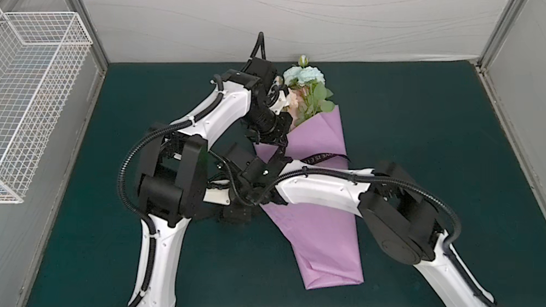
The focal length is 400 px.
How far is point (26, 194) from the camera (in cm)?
61.5
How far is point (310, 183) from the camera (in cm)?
65.0
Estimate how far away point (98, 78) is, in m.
1.235
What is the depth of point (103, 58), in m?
1.230
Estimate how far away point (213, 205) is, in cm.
83.5
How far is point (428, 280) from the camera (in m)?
0.615
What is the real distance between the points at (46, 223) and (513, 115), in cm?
127.7
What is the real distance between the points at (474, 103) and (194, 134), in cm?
89.9
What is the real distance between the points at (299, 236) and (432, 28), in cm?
72.9
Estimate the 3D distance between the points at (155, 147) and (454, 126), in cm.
85.2
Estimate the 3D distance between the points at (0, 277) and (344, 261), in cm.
69.5
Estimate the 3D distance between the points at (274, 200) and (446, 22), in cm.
80.0
